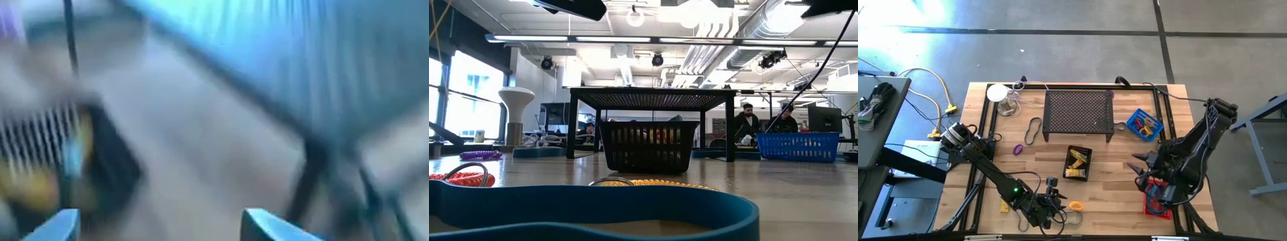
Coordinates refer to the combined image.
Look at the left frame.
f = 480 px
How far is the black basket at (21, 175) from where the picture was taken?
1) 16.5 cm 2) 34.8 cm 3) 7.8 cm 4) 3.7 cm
2
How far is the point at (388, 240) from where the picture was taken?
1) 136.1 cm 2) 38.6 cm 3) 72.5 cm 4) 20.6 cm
2
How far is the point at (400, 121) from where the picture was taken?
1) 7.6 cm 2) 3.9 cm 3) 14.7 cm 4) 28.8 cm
4
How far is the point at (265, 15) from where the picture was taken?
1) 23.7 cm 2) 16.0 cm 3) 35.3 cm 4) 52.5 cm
3
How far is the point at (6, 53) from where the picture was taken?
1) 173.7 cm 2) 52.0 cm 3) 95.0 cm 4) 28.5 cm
2
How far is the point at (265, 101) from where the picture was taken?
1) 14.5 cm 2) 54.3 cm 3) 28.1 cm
3
